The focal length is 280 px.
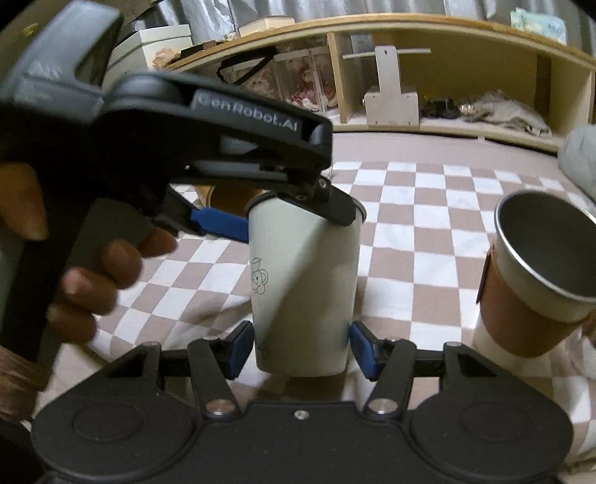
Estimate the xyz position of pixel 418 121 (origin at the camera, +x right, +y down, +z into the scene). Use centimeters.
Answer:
(27.1, -32.4, 55.9)

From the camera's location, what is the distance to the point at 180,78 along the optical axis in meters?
0.07

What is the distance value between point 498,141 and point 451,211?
48.3cm

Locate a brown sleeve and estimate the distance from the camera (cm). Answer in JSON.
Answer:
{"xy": [521, 322], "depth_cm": 10.5}

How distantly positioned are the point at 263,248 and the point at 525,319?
13.6cm

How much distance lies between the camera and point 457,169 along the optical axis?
33.0 centimetres

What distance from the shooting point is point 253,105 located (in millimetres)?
79

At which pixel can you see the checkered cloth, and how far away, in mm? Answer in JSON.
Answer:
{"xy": [421, 227], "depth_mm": 265}

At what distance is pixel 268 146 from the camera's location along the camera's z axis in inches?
3.23

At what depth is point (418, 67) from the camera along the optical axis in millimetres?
640

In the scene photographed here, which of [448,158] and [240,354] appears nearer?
[240,354]

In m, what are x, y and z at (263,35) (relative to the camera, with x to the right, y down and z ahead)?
(-0.099, -0.549, 0.513)

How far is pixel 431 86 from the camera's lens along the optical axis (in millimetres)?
666

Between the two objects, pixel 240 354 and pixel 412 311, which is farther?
pixel 412 311

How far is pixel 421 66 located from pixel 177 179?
0.87 meters

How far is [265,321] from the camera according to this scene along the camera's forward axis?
0.430ft

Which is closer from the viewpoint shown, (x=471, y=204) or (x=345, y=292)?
(x=345, y=292)

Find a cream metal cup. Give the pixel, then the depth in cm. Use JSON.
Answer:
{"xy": [304, 286], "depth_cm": 12.4}

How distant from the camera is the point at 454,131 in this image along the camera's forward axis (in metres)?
0.55

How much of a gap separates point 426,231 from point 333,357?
0.610 feet
